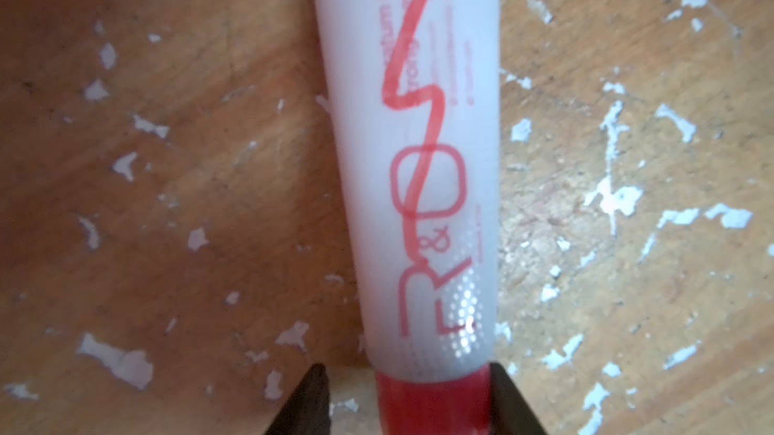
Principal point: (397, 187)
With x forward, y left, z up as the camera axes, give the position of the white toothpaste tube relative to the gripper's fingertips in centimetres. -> (-2.8, -0.3, 6.1)
